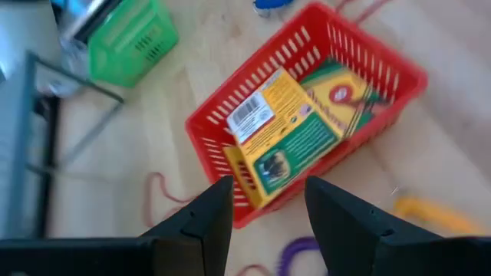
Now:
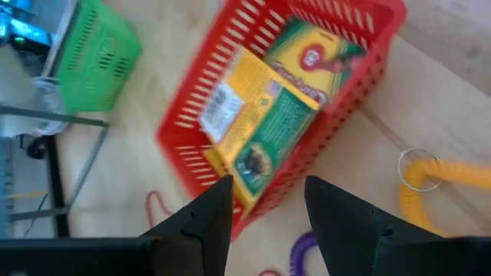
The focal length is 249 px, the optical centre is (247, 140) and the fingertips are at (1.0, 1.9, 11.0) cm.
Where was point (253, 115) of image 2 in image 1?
[281, 127]
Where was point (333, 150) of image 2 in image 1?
[337, 173]
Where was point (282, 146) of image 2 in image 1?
[302, 158]
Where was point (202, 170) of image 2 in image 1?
[221, 163]
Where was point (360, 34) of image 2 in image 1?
[384, 88]
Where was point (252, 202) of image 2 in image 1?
[266, 199]
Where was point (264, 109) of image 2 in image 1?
[292, 124]
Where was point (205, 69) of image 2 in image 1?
[246, 78]
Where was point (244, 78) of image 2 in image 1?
[278, 95]
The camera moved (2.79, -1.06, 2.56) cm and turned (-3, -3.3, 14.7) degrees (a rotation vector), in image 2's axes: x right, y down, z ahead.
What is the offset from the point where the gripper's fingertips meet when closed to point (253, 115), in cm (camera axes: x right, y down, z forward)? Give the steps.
Same point in image 1: (281, 127)
Lens distortion: small
Corrected for the turn = (281, 127) rotated by (3, 3.3, -14.7) degrees = (290, 104)
Parallax in x = 290 − 253 = 37 px
Pixels from centre = 290 − 247 = 43 px
Depth = (focal length × move right − pixels from centre × move ahead) / parallax = (249 × 2.79 − 43 × 2.56) / 37 = (694.71 − 110.08) / 37 = 584.63 / 37 = 15.8 cm
Right of the camera = (x − centre x) × depth / focal length = (253 − 247) × 15.8 / 249 = 0.4 cm
Down from the camera = (y − centre y) × depth / focal length = (115 − 140) × 15.8 / 249 = -1.6 cm
From the fingertips = (right, down, depth) − fingertips = (0.4, -1.6, 15.8) − (1.0, 1.9, 11.0) = (-0.6, -3.5, 4.8) cm
Would closing now pinch that exact spot? no
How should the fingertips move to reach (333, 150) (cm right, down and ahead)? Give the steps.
Same point in image 1: (337, 173)
Lens distortion: small
Corrected for the turn = (337, 173) rotated by (3, 3.3, -14.7) degrees = (357, 134)
Parallax in x = 357 − 333 = 24 px
Pixels from centre = 357 − 247 = 110 px
Depth = (focal length × move right − pixels from centre × move ahead) / parallax = (249 × 2.79 − 110 × 2.56) / 24 = (694.71 − 281.6) / 24 = 413.11 / 24 = 17.2 cm
Right of the camera = (x − centre x) × depth / focal length = (333 − 247) × 17.2 / 249 = 5.9 cm
Down from the camera = (y − centre y) × depth / focal length = (150 − 140) × 17.2 / 249 = 0.7 cm
From the fingertips = (right, down, depth) − fingertips = (5.9, 0.7, 17.2) − (1.0, 1.9, 11.0) = (4.9, -1.2, 6.2) cm
Would closing now pinch that exact spot? no
